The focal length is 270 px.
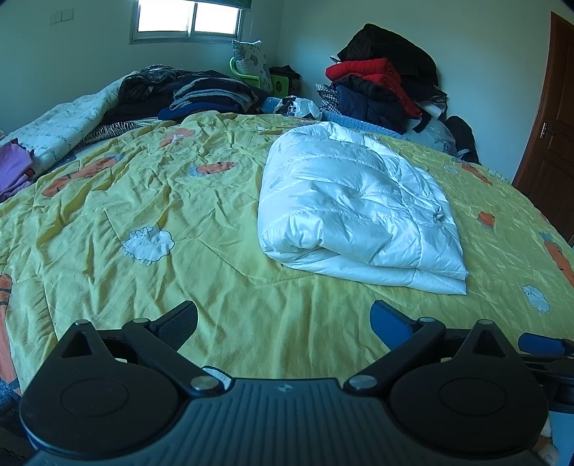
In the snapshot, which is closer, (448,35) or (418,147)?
(418,147)

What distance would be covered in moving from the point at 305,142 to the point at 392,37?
1795mm

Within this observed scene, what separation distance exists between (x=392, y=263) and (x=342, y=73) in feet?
6.01

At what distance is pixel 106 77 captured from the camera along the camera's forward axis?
4.601 feet

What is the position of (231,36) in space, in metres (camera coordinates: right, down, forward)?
(-0.525, -1.859, 2.030)

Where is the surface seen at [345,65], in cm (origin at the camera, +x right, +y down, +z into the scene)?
(41.0, -117.9, 161.3)

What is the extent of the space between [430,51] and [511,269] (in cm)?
214.0

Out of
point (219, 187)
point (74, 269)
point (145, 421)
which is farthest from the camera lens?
point (219, 187)

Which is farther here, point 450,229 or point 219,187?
point 219,187

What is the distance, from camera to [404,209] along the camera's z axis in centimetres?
28.0

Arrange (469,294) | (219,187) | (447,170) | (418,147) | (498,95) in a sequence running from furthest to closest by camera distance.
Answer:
(498,95) → (418,147) → (447,170) → (219,187) → (469,294)

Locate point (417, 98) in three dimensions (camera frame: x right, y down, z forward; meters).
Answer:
(0.894, -0.934, 1.546)

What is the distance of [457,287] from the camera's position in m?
0.28

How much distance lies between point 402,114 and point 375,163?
4.956 feet

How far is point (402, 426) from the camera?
0.04 metres

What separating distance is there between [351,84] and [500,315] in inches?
66.62

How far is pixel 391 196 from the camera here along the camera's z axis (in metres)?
0.30

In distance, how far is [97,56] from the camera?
4.099 feet

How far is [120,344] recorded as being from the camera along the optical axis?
0.08 meters

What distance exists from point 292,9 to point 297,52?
0.54m

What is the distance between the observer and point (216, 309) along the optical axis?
236 millimetres

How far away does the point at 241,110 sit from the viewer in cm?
77.4

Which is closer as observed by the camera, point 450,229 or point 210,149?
point 450,229
